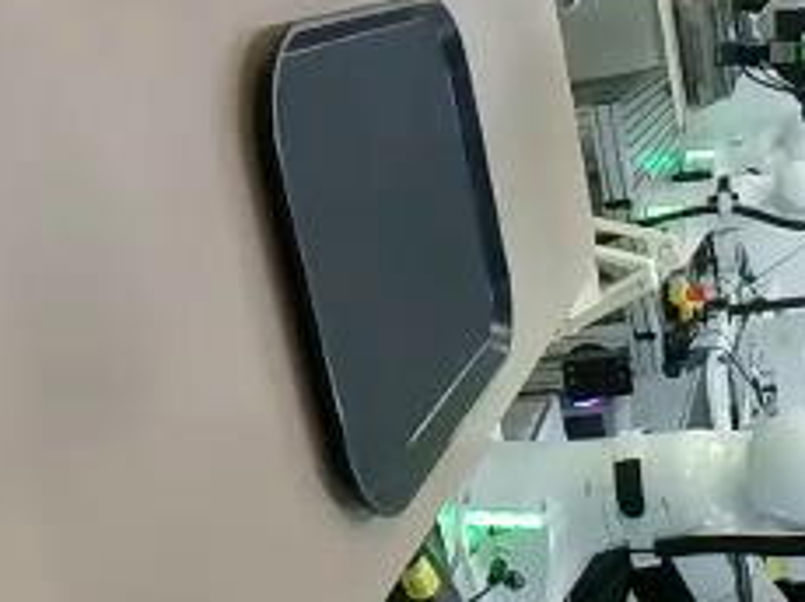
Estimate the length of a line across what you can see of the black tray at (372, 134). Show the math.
True span ≈ 25.9 cm
Edge pixels: (345, 17), (434, 463)
Apparent span = √((434 - 345)² + (463 - 17)²) = 455 px
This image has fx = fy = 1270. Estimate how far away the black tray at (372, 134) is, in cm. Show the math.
Distance from the camera = focal length × true span / apparent span = 1270 × 25.9 / 455 = 72.3 cm
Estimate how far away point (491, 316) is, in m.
0.915
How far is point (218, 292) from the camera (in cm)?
54.3
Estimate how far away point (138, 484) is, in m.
0.462
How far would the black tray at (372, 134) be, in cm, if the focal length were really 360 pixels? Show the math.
Distance from the camera = focal length × true span / apparent span = 360 × 25.9 / 455 = 20.5 cm
